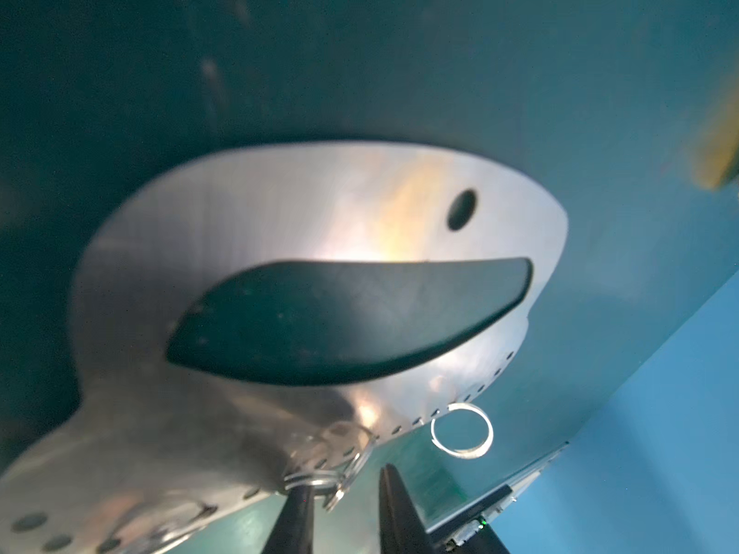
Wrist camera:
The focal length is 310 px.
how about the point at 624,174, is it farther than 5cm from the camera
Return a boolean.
true
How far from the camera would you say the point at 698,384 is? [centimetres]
45.1cm or so.
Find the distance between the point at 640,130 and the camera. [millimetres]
I'd estimate 90mm.
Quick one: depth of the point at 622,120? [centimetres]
8.3cm, roughly.
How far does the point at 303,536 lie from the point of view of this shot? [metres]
Somewhere near 0.064m.
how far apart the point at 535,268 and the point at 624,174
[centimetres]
It's about 3.3cm.
